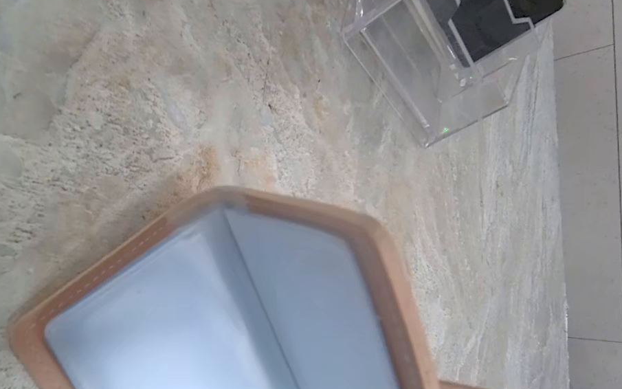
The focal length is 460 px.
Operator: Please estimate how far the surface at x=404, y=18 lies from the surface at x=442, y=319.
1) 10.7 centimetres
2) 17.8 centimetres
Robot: 2) 17.8 centimetres
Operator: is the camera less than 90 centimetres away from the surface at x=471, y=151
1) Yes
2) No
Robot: 1) Yes
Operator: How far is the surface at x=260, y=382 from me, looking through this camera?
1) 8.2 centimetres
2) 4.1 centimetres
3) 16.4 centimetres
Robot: 3) 16.4 centimetres
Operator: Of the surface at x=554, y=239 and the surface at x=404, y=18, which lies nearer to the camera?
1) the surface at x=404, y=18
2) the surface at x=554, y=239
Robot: 1) the surface at x=404, y=18
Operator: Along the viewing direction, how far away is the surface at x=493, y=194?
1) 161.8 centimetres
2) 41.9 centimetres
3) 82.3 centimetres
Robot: 2) 41.9 centimetres
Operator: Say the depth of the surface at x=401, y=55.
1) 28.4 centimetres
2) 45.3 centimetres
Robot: 1) 28.4 centimetres
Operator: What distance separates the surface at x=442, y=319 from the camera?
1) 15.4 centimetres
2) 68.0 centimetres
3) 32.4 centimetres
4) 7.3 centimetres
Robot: 3) 32.4 centimetres
